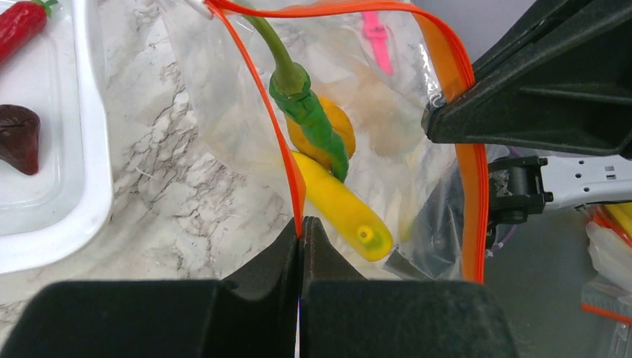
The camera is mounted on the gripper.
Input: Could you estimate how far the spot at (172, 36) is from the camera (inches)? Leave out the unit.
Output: 15.8
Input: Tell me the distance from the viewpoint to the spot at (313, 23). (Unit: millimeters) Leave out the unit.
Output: 503
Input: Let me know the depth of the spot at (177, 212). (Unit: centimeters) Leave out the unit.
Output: 36.0
